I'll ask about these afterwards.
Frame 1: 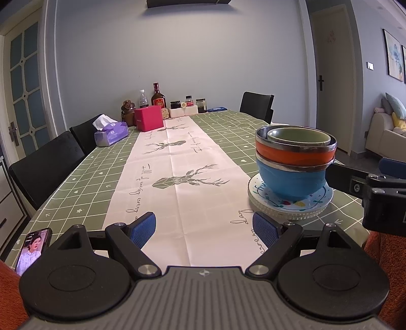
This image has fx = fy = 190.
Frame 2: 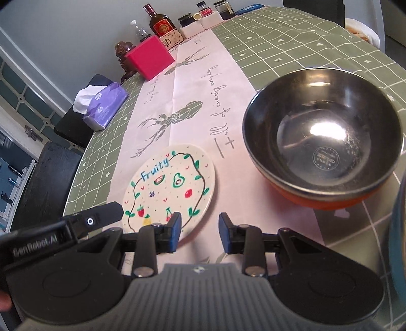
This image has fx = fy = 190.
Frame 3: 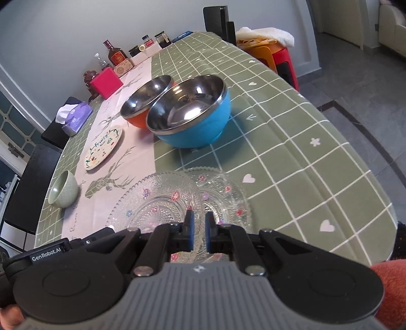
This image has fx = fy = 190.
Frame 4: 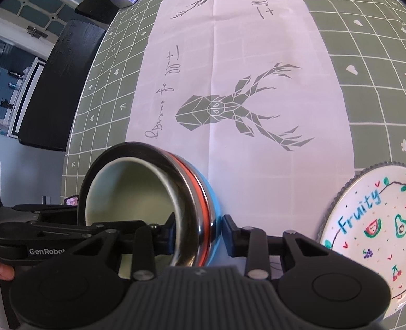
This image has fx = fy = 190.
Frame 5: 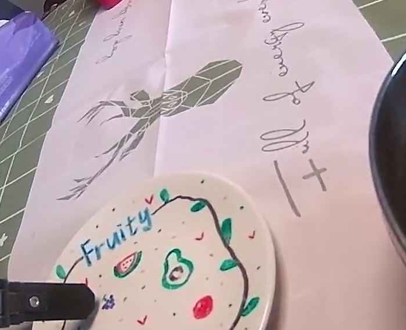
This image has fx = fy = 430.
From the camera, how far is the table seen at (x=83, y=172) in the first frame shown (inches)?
20.8
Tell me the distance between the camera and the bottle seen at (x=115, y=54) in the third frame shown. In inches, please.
36.1
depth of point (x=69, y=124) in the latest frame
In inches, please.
15.6
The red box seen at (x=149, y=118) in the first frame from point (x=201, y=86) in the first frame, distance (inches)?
21.5
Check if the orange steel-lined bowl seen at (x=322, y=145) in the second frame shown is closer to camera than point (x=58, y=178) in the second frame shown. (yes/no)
yes
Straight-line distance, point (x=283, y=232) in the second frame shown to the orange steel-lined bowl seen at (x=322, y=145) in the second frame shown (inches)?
4.0
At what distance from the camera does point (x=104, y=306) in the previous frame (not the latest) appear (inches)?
1.5
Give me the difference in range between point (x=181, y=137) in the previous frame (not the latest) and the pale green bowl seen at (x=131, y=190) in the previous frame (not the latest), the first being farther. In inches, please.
3.2
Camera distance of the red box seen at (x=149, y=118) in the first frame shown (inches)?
36.7
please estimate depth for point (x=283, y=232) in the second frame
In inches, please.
3.3
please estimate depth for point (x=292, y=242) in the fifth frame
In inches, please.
7.4
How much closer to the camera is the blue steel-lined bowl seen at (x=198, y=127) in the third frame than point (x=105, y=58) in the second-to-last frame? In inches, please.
6.5
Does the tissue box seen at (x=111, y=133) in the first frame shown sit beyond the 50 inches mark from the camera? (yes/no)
no
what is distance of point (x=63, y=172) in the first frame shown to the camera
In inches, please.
21.6
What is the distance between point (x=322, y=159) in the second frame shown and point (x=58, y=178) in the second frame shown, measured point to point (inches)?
24.9
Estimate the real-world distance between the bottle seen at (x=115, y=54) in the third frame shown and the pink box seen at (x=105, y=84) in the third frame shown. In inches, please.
13.1
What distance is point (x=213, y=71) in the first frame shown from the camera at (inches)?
49.1
